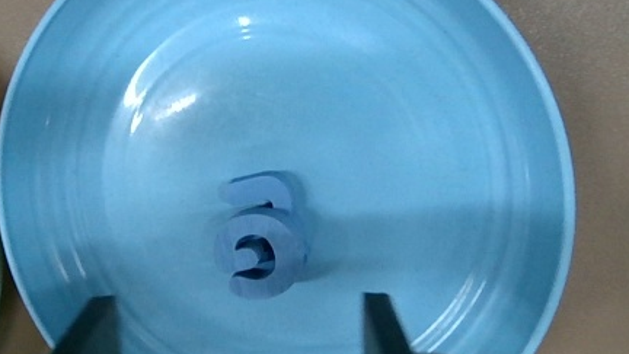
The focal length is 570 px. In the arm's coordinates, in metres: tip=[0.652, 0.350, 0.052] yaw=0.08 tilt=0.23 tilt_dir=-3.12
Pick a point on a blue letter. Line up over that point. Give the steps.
Blue letter: pixel (261, 251)
Where the gripper would land: (267, 269)
Offset right in the picture ~ -0.003 m
Offset up in the picture ~ 0.006 m
Picture right, in the arm's axes = (cos(yaw), sin(yaw)) = (cos(0.08), sin(0.08)) = (0.997, 0.080)
Picture up, in the arm's axes = (-sin(yaw), cos(yaw)) = (-0.080, 0.997)
Move = offset right * picture right + offset up * picture up = -0.003 * (0.997, 0.080) + 0.006 * (-0.080, 0.997) = (-0.003, 0.006) m
Goal = tip + move = (0.652, 0.350) + (-0.003, 0.006) = (0.649, 0.356) m
Distance to move = sqrt((-0.003)**2 + 0.006**2) = 0.007 m
Lined up already (within 0.02 m)? 0.007 < 0.02, so yes
